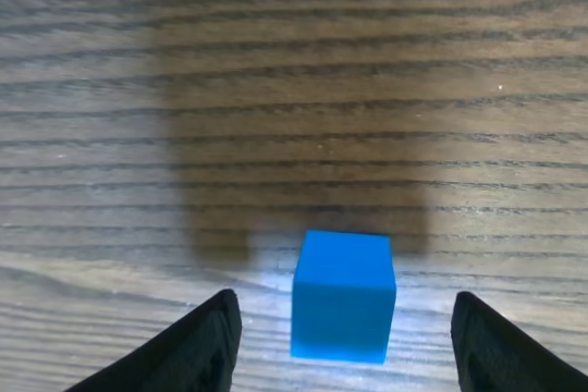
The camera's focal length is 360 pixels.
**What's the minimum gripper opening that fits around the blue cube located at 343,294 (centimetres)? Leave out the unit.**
2.7

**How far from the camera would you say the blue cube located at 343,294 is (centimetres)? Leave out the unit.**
9.1

